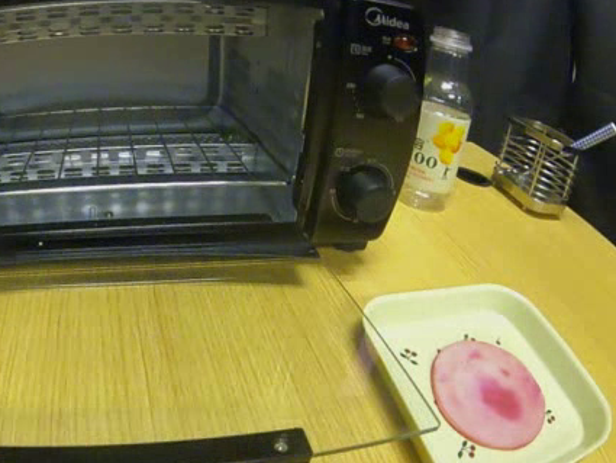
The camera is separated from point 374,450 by eight inches.
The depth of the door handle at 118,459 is five inches.
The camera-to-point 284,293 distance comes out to eleven inches.
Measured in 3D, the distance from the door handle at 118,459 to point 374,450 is five inches.
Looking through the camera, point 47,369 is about seven inches away.
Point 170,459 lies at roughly five inches from the camera.
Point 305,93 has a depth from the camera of ten inches.
